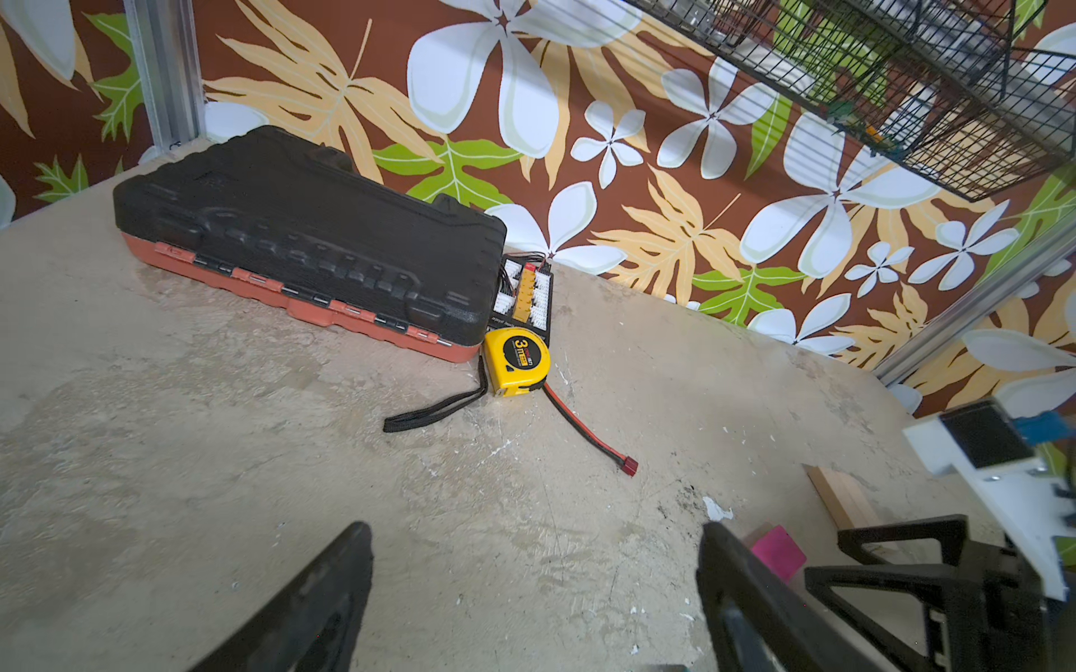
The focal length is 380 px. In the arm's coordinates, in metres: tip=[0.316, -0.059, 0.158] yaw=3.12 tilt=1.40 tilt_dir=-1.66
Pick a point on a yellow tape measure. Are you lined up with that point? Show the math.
Yellow tape measure: pixel (517, 360)
Going straight down, the gripper lands: below the picture
Error right in the picture: about 0.033 m
Error up in the picture: about 0.204 m
Picture right, in the arm's axes = (cos(yaw), sin(yaw)) = (cos(3.12), sin(3.12)) = (-1.000, 0.022)
Picture up, in the arm's axes = (-sin(yaw), cos(yaw)) = (-0.022, -1.000)
Move = error right * picture right + error up * picture up = 0.033 * (-1.000, 0.022) + 0.204 * (-0.022, -1.000) = (-0.037, -0.203) m
Goal = tip + move = (0.316, -0.059) + (-0.037, -0.203) = (0.279, -0.262) m
Length of the move = sqrt((-0.037)^2 + (-0.203)^2) = 0.206 m
Lined up (within 0.02 m)? 0.206 >= 0.02, so no
